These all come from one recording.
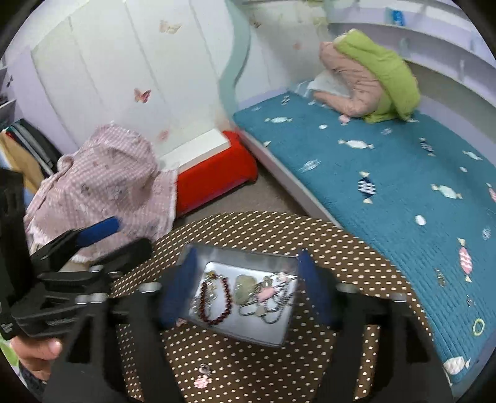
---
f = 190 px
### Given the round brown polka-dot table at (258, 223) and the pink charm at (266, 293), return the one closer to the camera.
pink charm

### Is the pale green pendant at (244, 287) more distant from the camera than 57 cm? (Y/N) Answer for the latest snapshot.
N

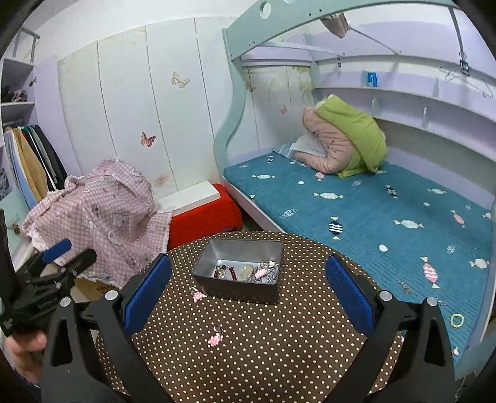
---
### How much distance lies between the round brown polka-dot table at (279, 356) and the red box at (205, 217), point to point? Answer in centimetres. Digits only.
119.8

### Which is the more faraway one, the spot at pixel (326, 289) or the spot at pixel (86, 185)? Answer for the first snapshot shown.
spot at pixel (86, 185)

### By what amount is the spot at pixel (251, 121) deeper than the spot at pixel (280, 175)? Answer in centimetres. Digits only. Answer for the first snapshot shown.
24.9

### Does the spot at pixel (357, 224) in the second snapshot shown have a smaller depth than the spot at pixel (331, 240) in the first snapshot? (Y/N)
N

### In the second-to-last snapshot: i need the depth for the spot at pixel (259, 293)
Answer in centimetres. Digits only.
22.6

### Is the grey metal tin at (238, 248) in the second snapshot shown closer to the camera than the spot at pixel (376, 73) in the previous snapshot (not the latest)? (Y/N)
Y

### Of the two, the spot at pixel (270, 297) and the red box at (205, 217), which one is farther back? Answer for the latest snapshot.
red box at (205, 217)

